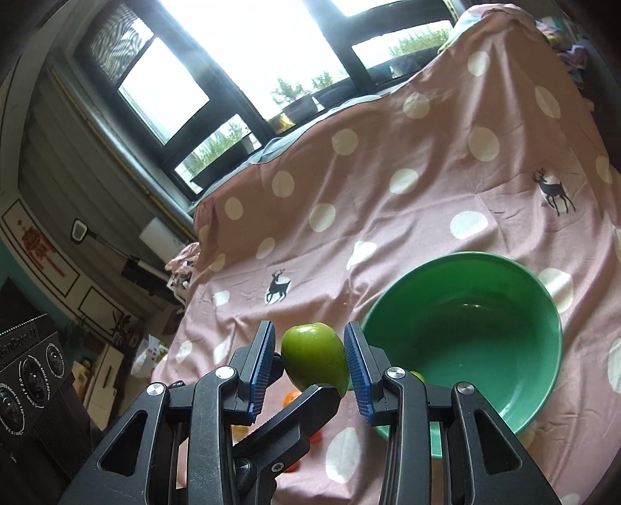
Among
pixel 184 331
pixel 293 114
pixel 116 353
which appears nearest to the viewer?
pixel 184 331

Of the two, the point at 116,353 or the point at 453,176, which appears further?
the point at 116,353

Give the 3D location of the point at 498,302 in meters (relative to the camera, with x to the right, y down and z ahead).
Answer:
(0.221, 0.042, 0.215)

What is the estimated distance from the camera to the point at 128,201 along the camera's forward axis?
114.3 cm

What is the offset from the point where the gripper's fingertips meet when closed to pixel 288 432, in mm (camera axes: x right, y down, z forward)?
(-9, 22, -59)

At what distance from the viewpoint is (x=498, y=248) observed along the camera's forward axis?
0.268 metres

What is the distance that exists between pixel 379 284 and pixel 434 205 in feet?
0.670

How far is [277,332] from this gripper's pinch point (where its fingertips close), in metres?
0.300

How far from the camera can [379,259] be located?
0.376 metres

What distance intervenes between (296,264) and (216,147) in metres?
1.113

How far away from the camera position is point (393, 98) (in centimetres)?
44.7

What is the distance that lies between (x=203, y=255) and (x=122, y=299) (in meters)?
1.887

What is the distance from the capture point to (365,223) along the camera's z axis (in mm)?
470

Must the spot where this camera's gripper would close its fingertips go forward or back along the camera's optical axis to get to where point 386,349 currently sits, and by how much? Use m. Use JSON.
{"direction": "forward", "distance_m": 0.129}

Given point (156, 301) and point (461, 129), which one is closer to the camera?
point (461, 129)

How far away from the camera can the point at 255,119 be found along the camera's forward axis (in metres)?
1.044

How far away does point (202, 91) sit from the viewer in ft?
3.099

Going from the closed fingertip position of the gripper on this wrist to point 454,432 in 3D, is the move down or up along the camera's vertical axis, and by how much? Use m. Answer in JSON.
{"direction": "down", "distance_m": 0.017}

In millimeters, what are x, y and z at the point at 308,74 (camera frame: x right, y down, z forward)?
(-4, -1001, 950)

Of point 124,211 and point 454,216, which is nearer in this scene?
point 454,216

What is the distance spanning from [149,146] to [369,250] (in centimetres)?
150.0

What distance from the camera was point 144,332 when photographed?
1.913m

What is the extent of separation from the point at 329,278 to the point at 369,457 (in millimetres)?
305

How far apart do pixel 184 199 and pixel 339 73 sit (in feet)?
3.909

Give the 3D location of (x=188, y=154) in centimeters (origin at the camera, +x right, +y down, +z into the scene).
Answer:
(-72.4, -67.4, 119.0)

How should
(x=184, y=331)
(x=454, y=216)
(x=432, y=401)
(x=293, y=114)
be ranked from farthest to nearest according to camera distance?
(x=293, y=114), (x=184, y=331), (x=454, y=216), (x=432, y=401)

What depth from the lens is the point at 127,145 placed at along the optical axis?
0.998 meters
